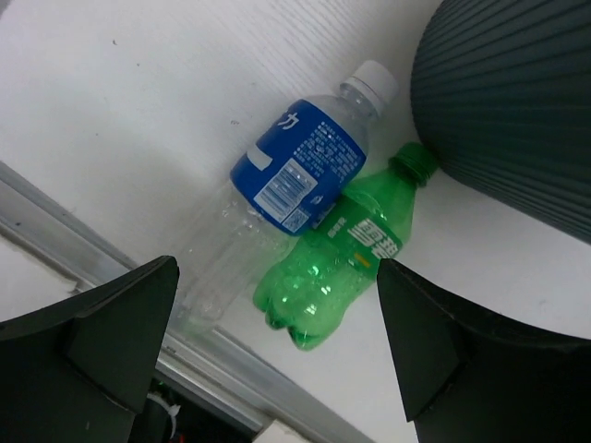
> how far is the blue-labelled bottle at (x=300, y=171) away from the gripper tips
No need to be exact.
The fingertips are 77mm from the blue-labelled bottle at (x=300, y=171).
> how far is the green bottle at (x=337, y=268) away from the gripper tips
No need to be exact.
The fingertips are 94mm from the green bottle at (x=337, y=268).
